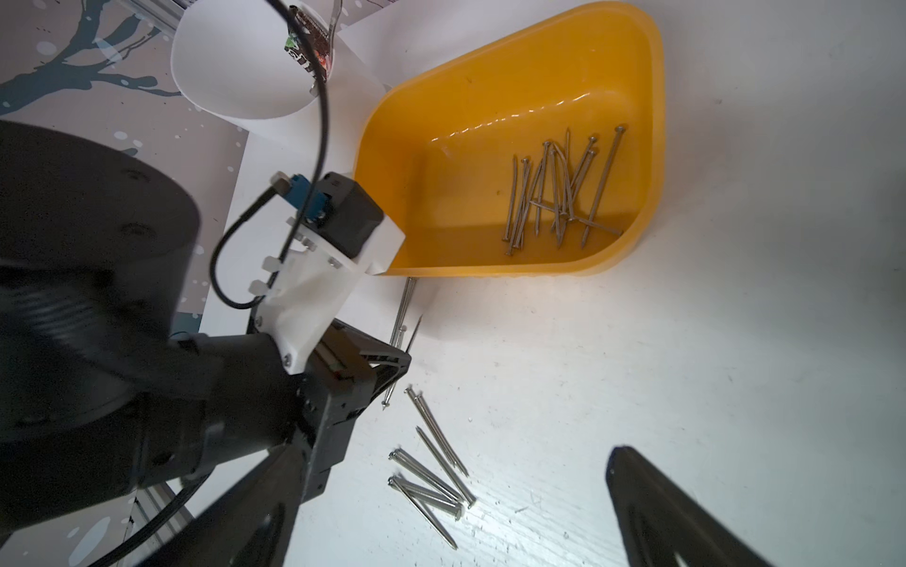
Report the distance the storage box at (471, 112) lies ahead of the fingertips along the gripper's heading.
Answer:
0.267 m.
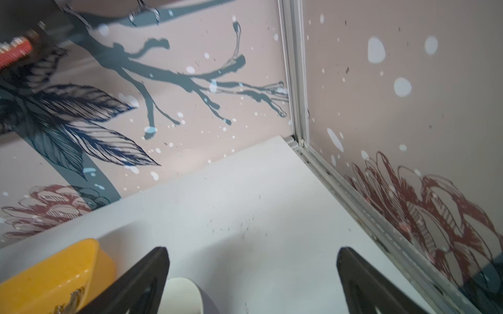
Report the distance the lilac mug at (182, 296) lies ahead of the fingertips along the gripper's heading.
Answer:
0.050 m.
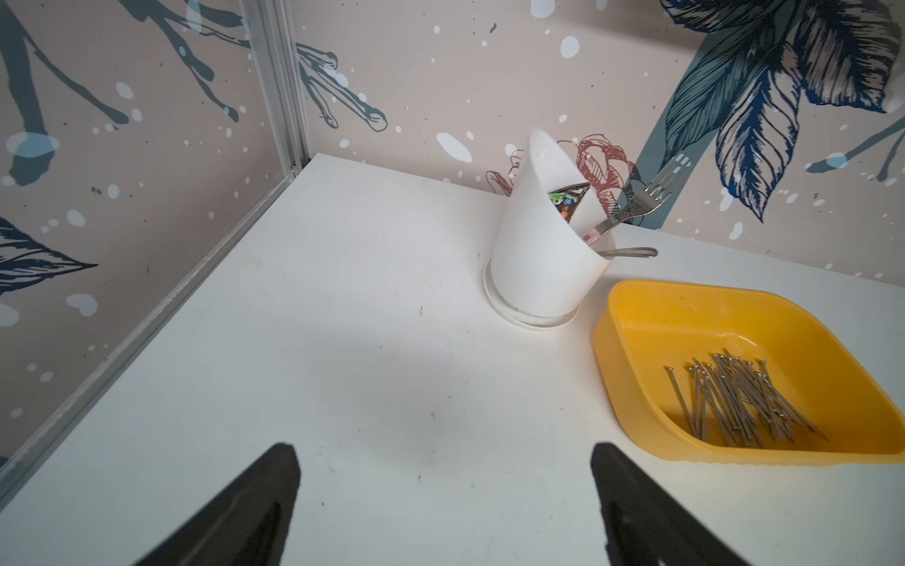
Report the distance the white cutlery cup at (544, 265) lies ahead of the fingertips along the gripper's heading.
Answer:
0.197 m.
